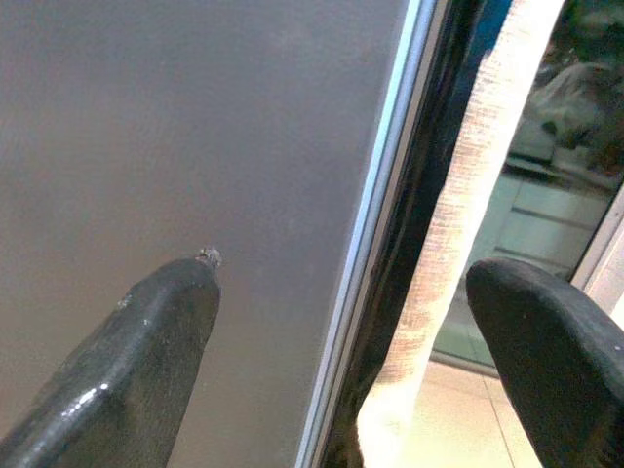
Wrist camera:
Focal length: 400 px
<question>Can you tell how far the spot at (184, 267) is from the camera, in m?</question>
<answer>0.086 meters.</answer>
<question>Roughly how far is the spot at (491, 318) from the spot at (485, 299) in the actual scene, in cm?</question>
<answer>0.5 centimeters.</answer>
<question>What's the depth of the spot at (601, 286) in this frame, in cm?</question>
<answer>97.2 centimeters.</answer>
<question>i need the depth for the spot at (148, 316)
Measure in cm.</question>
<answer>6.6 centimeters.</answer>
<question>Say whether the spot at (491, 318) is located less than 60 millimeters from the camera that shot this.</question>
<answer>No.</answer>
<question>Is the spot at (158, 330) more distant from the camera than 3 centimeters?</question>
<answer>Yes.</answer>
